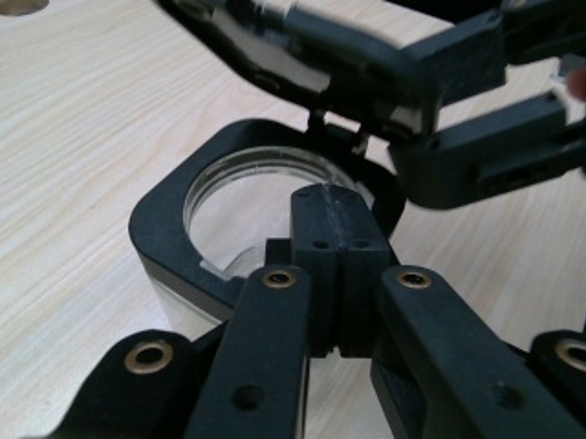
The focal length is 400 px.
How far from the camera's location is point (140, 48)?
13.42 inches

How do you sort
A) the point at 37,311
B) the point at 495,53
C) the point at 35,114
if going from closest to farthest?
the point at 495,53 < the point at 37,311 < the point at 35,114

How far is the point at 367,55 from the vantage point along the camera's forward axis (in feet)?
0.29

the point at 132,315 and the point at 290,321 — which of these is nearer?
the point at 290,321

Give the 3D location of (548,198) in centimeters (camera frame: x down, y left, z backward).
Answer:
(-1.3, -16.4, -25.2)

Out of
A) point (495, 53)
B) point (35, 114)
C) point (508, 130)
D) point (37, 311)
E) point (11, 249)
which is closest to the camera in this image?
point (508, 130)

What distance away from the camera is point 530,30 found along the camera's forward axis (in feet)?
0.42

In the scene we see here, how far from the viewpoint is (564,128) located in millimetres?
88

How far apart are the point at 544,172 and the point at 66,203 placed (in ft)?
0.77

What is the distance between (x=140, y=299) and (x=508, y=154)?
0.17m

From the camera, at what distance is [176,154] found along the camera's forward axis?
260mm

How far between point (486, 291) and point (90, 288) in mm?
202

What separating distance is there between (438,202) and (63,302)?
0.18 m

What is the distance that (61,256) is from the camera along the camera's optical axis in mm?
208

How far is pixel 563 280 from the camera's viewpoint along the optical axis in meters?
0.21

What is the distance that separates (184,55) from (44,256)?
8.20 inches

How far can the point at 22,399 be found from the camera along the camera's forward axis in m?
0.17

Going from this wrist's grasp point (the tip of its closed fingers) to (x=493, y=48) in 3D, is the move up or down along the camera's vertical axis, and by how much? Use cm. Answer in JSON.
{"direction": "up", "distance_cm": 5.4}

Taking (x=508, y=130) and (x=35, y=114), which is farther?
(x=35, y=114)

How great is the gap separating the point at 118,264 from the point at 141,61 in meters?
0.20

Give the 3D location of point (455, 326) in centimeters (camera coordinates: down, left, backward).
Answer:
(1.7, -2.5, -6.2)

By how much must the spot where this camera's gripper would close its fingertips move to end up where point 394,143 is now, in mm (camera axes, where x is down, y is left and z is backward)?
(-23, -18, 0)

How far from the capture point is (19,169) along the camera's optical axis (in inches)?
9.68

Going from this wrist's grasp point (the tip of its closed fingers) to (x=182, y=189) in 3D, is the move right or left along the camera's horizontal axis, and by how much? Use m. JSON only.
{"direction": "left", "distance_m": 0.047}

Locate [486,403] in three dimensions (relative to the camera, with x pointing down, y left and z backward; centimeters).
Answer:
(2.2, -2.3, -4.7)

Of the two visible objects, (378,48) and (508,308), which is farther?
(508,308)

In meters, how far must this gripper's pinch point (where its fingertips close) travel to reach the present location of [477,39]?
0.07
